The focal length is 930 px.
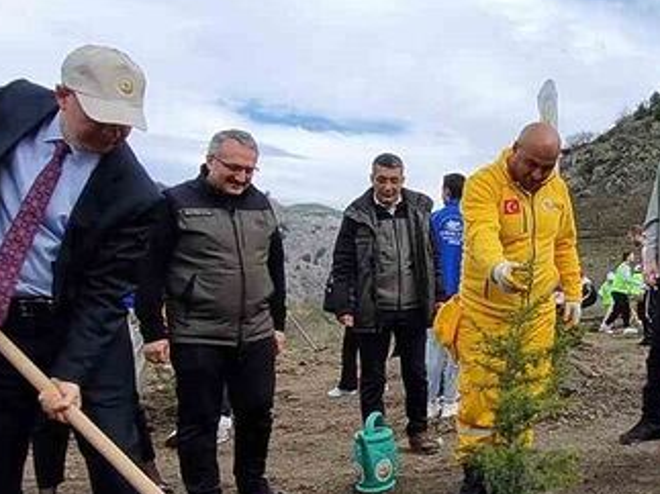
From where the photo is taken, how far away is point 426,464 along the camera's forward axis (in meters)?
5.90

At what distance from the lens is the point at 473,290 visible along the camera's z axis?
4.56m

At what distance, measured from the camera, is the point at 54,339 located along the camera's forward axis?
125 inches

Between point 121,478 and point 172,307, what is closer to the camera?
point 121,478

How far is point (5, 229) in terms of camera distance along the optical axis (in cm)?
315

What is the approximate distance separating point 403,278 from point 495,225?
1642 mm

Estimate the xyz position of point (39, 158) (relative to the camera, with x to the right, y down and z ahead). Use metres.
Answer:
(-0.95, -0.29, 3.14)

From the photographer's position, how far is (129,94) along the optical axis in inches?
118

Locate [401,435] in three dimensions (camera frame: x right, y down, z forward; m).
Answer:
(0.54, 1.42, 6.98)

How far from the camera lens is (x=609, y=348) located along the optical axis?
12.1m

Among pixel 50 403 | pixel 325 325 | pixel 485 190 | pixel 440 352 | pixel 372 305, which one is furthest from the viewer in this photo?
pixel 325 325

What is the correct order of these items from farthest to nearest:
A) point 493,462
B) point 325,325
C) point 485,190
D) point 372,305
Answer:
point 325,325
point 372,305
point 485,190
point 493,462

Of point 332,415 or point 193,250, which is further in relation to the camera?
point 332,415

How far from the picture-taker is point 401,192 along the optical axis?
6092 mm

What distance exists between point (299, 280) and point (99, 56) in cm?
2530

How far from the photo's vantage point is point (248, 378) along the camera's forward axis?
471 cm

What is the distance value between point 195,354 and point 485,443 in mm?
1502

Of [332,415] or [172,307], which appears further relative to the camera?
[332,415]

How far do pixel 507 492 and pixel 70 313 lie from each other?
1731mm

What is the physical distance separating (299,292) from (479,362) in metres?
22.6

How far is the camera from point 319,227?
33.0 m

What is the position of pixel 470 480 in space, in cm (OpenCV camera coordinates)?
(68, 112, 446)

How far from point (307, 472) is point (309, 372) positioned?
539 cm
